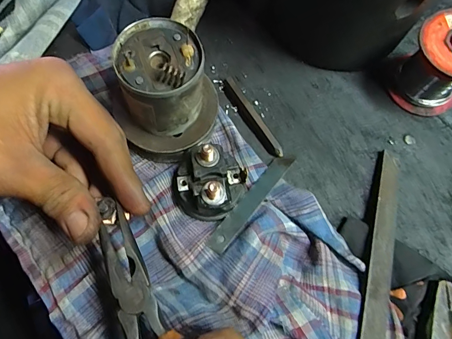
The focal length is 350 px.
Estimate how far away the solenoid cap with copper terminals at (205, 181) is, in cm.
22.3
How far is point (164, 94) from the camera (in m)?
0.192
